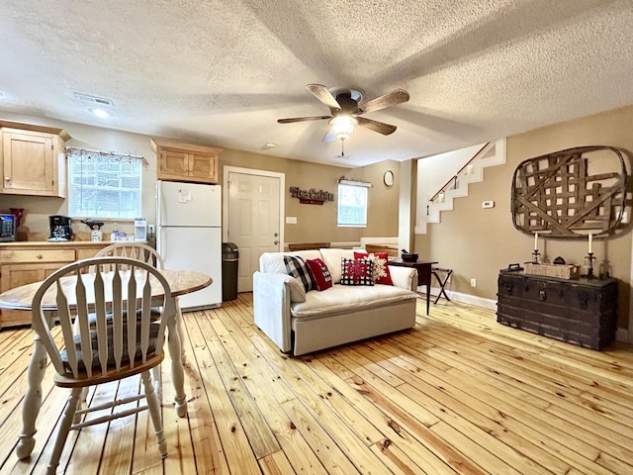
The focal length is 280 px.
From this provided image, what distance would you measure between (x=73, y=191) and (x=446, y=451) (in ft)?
15.3

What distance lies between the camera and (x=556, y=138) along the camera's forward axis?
327cm

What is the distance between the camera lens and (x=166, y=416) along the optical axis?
1.68m

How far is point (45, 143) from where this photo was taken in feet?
10.4

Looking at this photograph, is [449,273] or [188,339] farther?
[449,273]

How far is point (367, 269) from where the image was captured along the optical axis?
123 inches

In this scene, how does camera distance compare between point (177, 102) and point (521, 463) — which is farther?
point (177, 102)

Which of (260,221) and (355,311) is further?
(260,221)

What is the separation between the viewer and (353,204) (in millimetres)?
5969

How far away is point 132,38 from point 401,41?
1839 mm

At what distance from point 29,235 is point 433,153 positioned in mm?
5634

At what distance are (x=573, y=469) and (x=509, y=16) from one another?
245cm

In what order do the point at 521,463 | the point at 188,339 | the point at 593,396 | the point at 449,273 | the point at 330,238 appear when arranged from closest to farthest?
the point at 521,463
the point at 593,396
the point at 188,339
the point at 449,273
the point at 330,238

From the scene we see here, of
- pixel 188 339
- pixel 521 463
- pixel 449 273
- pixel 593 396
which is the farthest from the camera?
pixel 449 273

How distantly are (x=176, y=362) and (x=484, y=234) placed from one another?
159 inches

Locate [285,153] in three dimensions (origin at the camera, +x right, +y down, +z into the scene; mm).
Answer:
(-533, -1430, 4754)

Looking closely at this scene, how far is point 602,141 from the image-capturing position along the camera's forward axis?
2.95 m

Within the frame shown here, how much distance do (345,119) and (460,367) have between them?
2.34 metres

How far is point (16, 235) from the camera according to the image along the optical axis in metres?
3.22

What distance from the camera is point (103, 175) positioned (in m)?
3.72

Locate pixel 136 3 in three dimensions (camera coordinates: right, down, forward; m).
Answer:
(-1.04, -1.35, 1.61)

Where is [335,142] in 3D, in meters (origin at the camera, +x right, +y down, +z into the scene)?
(0.29, -1.40, 4.13)

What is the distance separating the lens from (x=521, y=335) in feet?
9.85
